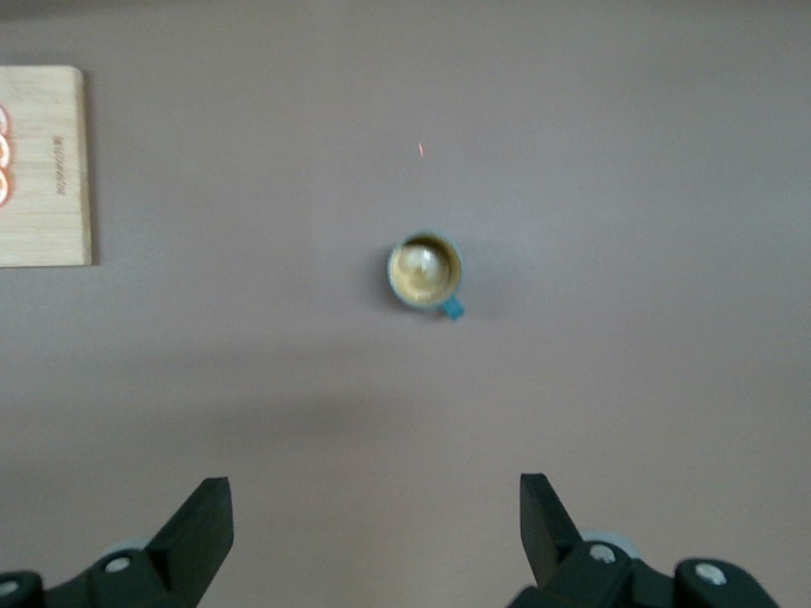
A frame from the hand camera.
> how far away is the cup @ (426, 269) from the camera in this shot
About 61.6 centimetres
> From this photo, how wide is the cup @ (426, 269)?
About 8.9 centimetres
